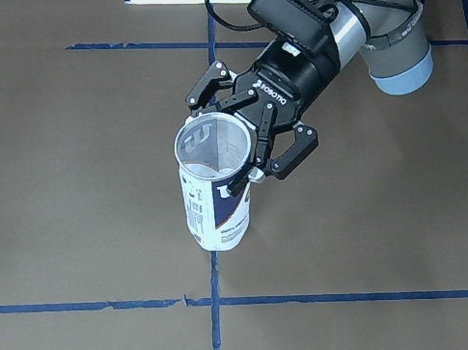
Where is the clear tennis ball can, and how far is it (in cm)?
(212, 148), 73.9 cm
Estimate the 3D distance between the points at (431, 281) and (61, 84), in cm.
58.4
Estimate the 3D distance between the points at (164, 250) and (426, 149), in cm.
39.3
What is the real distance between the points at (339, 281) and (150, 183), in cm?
28.4
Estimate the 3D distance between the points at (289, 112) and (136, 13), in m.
0.449
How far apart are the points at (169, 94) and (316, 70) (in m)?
0.340
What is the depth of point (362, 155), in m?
0.929
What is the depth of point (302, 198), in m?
0.897
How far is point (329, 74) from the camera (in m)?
0.690
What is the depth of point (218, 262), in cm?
85.3
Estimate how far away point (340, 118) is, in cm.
95.7
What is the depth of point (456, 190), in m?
0.918
